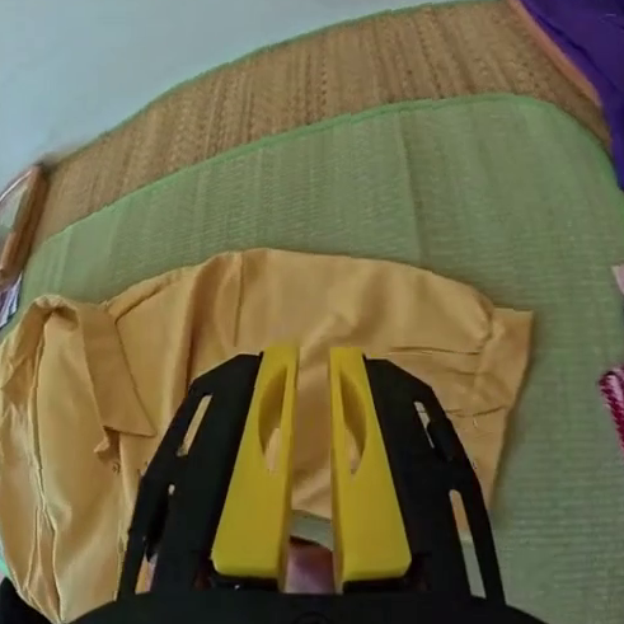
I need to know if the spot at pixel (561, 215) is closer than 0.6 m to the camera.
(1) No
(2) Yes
(2) Yes

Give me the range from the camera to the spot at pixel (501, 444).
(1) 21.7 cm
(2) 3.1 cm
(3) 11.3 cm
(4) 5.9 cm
(1) 21.7 cm

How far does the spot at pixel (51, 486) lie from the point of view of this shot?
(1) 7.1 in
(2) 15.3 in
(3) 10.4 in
(2) 15.3 in

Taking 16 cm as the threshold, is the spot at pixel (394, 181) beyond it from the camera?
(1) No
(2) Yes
(2) Yes

